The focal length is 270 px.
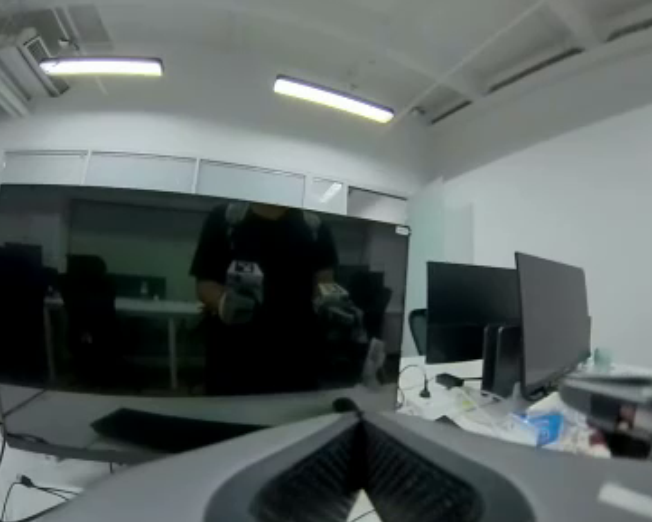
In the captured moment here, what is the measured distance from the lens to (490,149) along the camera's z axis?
2.572 meters

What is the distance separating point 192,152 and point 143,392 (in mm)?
2888

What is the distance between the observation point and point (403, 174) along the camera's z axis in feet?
11.235

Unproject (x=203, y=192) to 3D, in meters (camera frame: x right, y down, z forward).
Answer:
(-1.238, -0.698, 2.621)

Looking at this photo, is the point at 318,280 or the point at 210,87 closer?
the point at 318,280

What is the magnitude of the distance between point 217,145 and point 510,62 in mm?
3235

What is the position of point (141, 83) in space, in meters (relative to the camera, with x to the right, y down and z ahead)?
(-2.014, -1.932, 2.415)

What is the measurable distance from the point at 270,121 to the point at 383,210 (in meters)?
1.730

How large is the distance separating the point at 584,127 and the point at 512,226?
111.5 centimetres

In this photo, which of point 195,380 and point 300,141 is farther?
point 300,141

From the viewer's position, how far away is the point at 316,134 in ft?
9.997

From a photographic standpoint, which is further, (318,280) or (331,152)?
(331,152)

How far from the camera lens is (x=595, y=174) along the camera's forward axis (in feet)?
4.953

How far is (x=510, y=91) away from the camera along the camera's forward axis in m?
2.284

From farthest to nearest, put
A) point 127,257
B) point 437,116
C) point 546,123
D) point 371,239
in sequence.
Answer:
point 437,116 → point 546,123 → point 371,239 → point 127,257

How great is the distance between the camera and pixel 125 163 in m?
2.375

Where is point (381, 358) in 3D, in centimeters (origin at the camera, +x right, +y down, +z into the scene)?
(8.7, 15.3, 40.2)

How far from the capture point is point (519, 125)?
2226 mm

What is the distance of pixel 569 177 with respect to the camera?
172.4 cm

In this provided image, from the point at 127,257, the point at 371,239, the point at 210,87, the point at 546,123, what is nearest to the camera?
the point at 127,257

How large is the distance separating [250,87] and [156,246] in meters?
3.223

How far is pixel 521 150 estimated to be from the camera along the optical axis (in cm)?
220.3

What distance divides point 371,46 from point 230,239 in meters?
2.789
